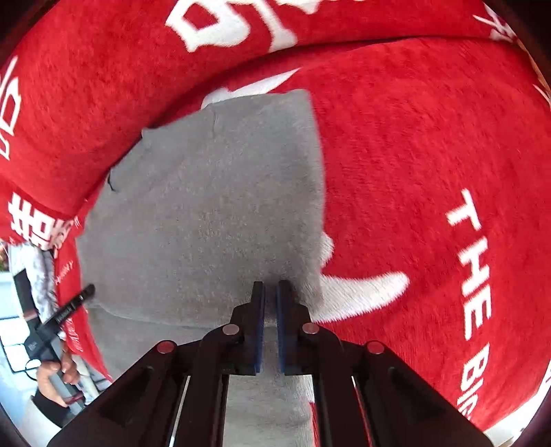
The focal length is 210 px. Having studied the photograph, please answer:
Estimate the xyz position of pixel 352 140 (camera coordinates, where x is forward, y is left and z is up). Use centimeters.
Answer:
(13.8, -6.1, 7.0)

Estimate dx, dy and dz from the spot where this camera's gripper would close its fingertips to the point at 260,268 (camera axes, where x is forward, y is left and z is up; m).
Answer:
(0.002, 0.007, 0.015)

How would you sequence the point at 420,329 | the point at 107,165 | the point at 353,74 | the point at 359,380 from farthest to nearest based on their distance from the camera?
1. the point at 107,165
2. the point at 353,74
3. the point at 420,329
4. the point at 359,380

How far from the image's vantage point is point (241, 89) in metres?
0.174

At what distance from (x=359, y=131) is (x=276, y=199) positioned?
0.279ft

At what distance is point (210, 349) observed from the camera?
0.068 meters

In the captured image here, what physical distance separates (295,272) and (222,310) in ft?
0.194

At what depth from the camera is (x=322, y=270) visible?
0.135 meters

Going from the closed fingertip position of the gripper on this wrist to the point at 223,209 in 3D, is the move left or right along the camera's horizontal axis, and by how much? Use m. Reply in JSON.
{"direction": "left", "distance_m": 0.034}

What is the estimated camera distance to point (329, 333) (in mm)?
77

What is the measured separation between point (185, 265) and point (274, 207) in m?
0.085

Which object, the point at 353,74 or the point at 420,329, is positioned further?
the point at 353,74

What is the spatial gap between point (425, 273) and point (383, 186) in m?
0.066

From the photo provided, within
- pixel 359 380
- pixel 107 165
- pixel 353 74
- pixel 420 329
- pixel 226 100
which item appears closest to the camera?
pixel 359 380

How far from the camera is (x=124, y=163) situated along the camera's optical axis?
0.243 meters

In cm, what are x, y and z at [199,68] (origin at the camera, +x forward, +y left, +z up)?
(14.5, 6.6, 15.6)

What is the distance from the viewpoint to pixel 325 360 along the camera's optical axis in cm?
6.3

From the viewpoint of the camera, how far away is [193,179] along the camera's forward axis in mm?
165

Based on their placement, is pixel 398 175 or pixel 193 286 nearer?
pixel 398 175

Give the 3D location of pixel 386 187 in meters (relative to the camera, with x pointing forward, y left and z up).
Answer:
(0.128, -0.080, 0.033)

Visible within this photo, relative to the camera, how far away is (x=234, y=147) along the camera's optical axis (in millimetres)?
149

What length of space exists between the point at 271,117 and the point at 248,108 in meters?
0.031

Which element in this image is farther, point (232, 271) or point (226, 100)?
point (226, 100)

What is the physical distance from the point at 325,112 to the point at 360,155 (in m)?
0.048

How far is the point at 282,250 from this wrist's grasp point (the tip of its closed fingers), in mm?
27

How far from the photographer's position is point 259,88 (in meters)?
0.167

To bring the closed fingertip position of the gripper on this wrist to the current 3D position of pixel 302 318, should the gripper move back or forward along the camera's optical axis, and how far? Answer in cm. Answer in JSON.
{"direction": "back", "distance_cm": 3.9}
